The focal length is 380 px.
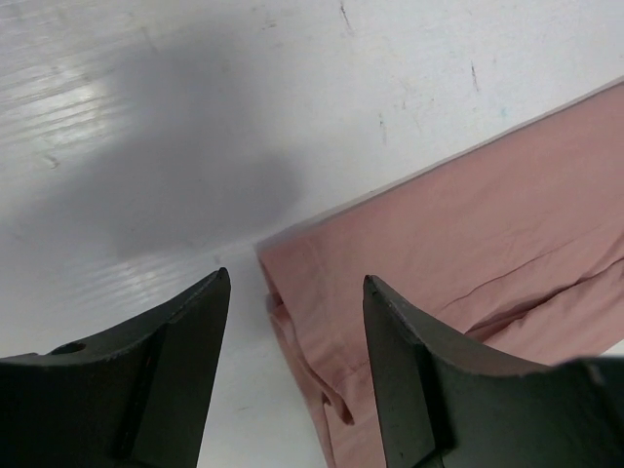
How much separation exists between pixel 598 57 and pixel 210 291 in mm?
284

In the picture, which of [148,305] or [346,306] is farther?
[346,306]

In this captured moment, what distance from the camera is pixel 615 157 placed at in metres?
0.279

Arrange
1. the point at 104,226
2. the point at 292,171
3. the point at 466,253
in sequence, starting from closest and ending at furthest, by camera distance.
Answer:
the point at 104,226
the point at 292,171
the point at 466,253

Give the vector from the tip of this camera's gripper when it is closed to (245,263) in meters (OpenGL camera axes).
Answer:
(-0.028, 0.004, -0.049)

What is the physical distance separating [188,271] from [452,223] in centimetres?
15.9

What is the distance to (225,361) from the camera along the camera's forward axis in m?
0.213

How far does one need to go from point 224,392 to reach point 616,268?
0.336 metres

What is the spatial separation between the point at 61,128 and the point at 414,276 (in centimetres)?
19.8

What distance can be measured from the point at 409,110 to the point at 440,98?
0.021m

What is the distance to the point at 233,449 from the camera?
0.238 m

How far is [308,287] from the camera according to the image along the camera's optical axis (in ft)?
0.663

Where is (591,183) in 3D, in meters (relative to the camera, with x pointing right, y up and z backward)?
(0.208, 0.039, -0.279)

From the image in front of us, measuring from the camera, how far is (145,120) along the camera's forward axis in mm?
159

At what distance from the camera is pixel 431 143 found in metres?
0.218

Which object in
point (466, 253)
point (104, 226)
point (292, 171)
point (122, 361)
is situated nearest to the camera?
point (122, 361)

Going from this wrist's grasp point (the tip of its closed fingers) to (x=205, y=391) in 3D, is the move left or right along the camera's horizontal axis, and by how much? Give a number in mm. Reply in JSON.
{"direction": "left", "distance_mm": 27}

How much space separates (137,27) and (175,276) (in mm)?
108

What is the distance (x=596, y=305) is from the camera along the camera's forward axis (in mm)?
322

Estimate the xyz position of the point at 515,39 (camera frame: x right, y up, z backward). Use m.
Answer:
(0.117, 0.113, -0.216)

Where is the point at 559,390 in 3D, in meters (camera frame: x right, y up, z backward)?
(0.025, -0.015, -0.038)

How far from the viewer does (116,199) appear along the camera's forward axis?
165 millimetres

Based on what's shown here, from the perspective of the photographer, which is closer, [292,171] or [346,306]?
[292,171]

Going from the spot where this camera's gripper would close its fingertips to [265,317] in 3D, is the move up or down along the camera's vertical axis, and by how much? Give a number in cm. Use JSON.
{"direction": "down", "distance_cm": 2.8}

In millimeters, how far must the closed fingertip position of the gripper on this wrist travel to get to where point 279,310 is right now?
60

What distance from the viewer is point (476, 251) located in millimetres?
253

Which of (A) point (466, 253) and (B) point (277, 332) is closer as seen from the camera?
(B) point (277, 332)
